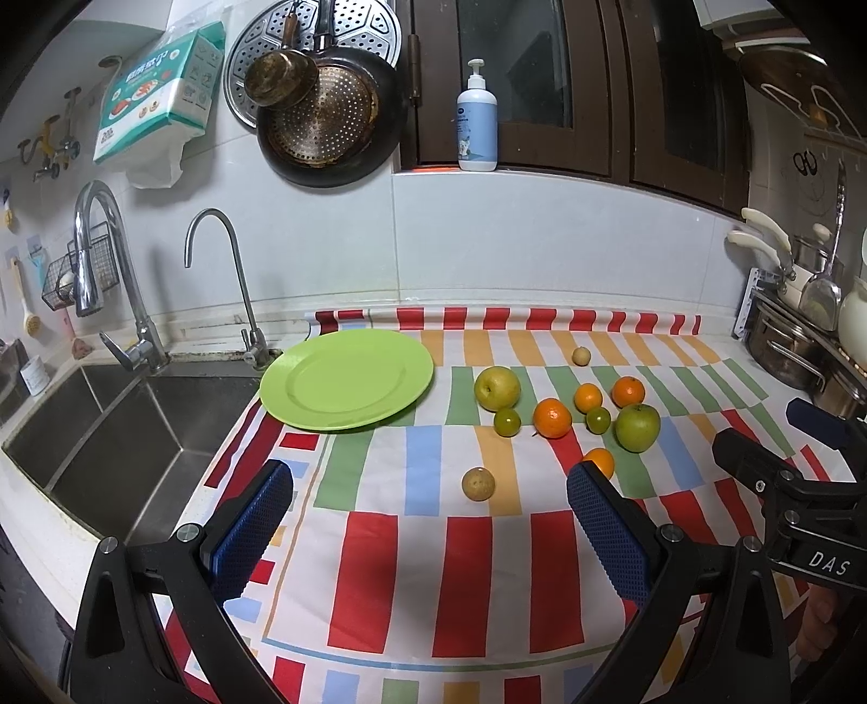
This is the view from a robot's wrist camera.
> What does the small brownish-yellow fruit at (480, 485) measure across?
27 millimeters.
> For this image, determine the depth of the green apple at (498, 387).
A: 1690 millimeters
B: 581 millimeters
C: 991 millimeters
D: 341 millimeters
D
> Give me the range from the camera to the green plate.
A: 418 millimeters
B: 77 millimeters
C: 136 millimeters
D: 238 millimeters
A
